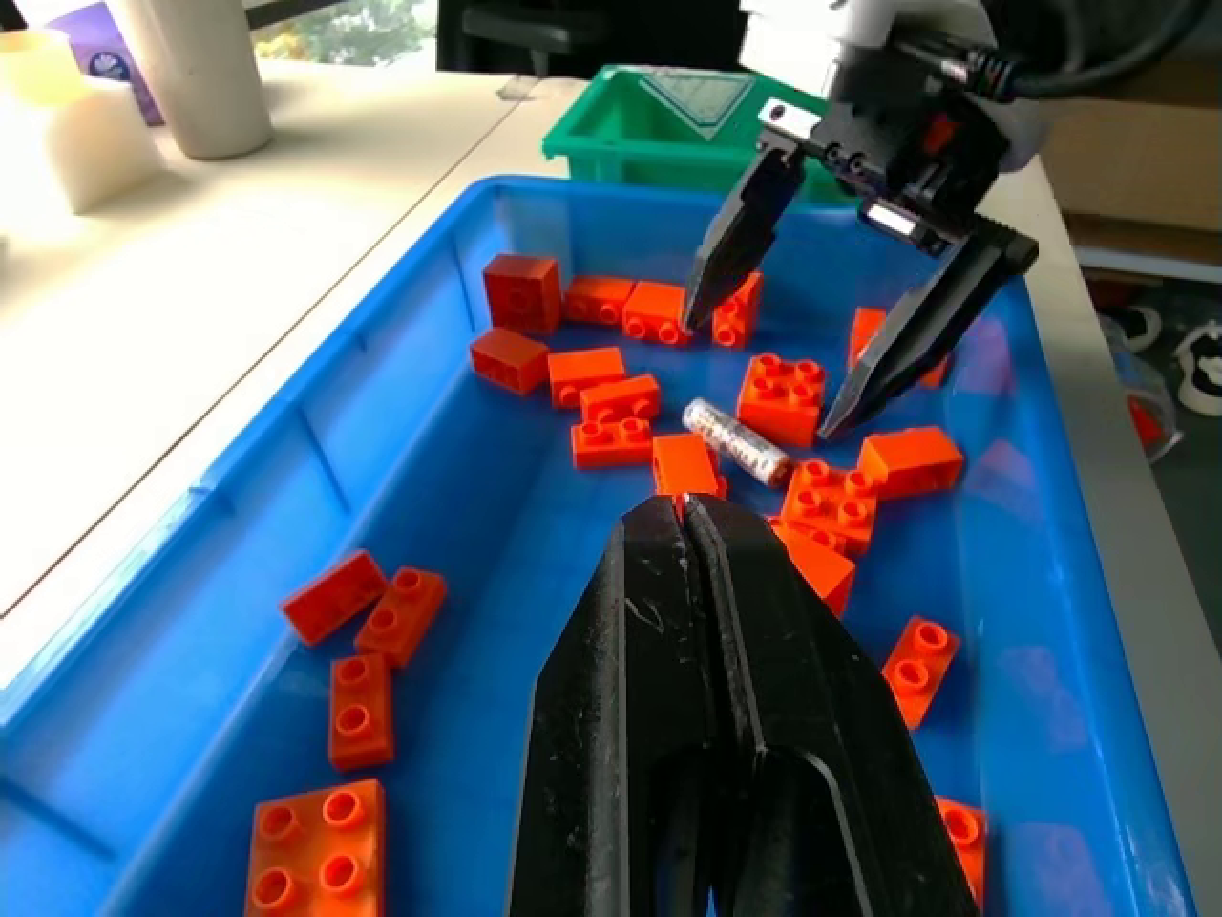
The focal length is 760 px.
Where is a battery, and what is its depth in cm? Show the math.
Pixel: (736, 438)
Endpoints: (686, 410), (785, 476)
Apparent span = √((785 − 686)² + (476 − 410)²) = 119 px
Physical span ≈ 4.5 cm
Depth = focal length × physical span ÷ apparent span = 760 × 4.5 ÷ 119 = 28.7 cm
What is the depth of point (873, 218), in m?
0.251
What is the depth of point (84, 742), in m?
0.168
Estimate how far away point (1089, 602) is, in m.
0.165
